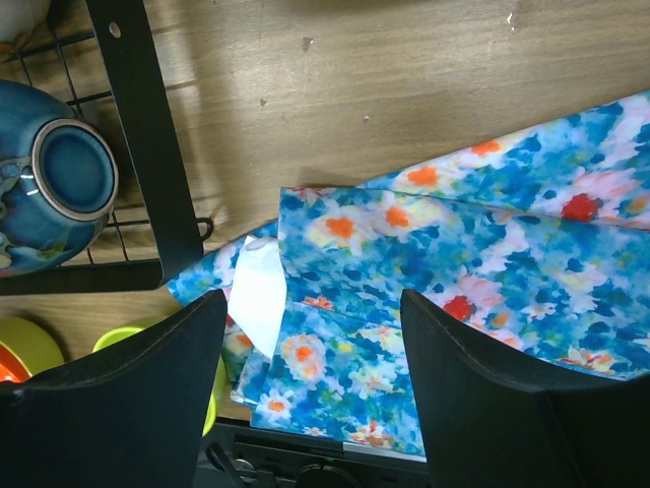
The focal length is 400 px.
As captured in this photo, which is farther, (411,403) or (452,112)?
(411,403)

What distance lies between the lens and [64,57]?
28.9 centimetres

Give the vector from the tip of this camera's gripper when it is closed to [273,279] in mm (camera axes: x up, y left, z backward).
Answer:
(-4, 33, -142)

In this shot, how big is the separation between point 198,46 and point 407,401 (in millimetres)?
294

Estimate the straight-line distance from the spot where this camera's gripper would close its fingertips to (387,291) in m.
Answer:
0.12

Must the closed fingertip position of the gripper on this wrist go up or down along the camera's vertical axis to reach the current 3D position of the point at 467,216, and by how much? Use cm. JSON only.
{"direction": "up", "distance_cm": 3.8}

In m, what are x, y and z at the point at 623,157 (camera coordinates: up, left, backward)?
(0.048, -0.160, -0.214)

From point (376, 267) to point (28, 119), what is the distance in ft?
0.70

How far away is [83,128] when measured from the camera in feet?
0.79

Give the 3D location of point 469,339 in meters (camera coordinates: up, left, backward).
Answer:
(-0.022, -0.034, -0.094)

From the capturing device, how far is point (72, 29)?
279 mm

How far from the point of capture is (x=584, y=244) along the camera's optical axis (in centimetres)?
23.1

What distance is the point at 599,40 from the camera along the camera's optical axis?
0.690 feet

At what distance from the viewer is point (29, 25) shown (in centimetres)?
23.9

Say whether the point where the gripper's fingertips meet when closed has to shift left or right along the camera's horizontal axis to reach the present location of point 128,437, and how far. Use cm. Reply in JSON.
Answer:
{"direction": "left", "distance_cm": 3.2}

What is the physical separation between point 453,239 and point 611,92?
0.12 metres

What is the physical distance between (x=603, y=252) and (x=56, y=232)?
1.049ft

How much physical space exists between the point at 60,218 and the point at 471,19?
26.0cm

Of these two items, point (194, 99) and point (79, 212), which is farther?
point (194, 99)

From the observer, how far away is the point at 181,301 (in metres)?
0.32

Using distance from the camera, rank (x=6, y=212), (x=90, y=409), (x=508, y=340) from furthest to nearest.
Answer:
(x=508, y=340) > (x=6, y=212) > (x=90, y=409)

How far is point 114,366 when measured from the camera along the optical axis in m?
0.08

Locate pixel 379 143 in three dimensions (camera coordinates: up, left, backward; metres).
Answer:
(0.066, -0.033, -0.259)

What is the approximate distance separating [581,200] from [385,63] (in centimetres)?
14.4

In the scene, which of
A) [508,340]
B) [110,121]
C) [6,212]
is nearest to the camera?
[6,212]

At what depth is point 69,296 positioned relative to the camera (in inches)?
15.10
